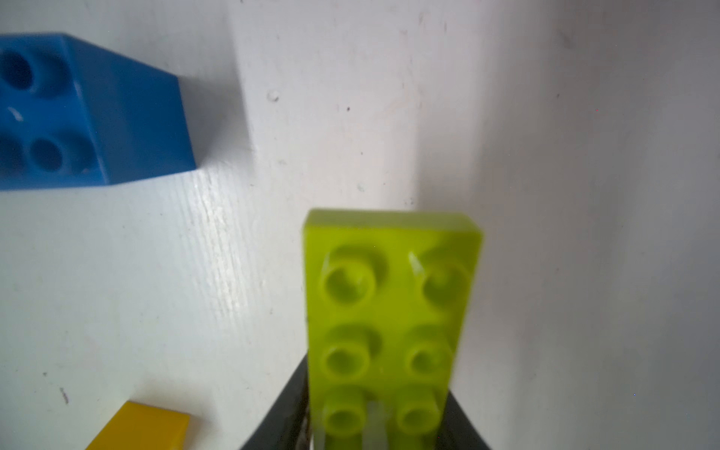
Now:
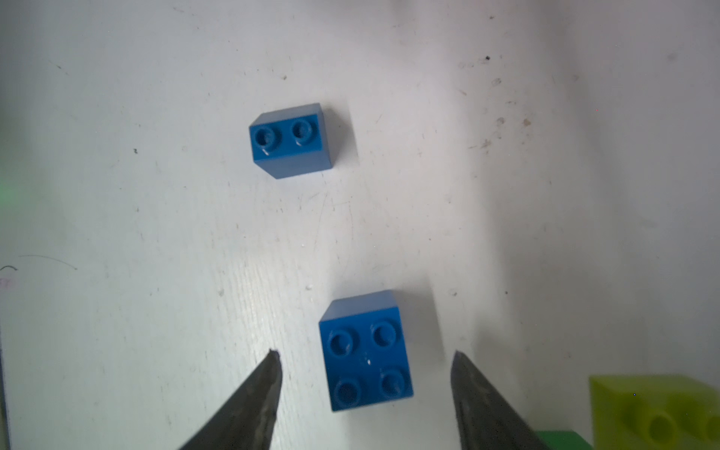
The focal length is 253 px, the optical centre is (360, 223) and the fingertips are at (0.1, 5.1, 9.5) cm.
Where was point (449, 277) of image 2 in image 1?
[269, 72]
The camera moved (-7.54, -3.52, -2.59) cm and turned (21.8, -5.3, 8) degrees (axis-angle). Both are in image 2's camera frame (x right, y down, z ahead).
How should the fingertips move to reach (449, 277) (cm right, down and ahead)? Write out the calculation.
In image 1: (269, 72)
Lens distortion: small
With the camera's turn undone = (269, 72) rotated by (-21.8, 5.3, -8) degrees = (293, 195)
Disparity in x = 293 - 449 = -156 px
Pixels from centre = 293 - 360 = -67 px
Depth = (focal length · move right - pixels from centre · move ahead) / disparity = (253 · (-7.54) - (-67) · (-2.59)) / (-156) = (-1907.62 - 173.53) / (-156) = -2081.15 / (-156) = 13.3 cm
Right of the camera ≈ 4.7 cm
Down from the camera ≈ 2.6 cm
From the fingertips = (right, down, depth) - fingertips = (4.7, 2.6, 13.3) - (0.1, 5.1, 9.5) = (4.6, -2.5, 3.8) cm
Between the fingers? no
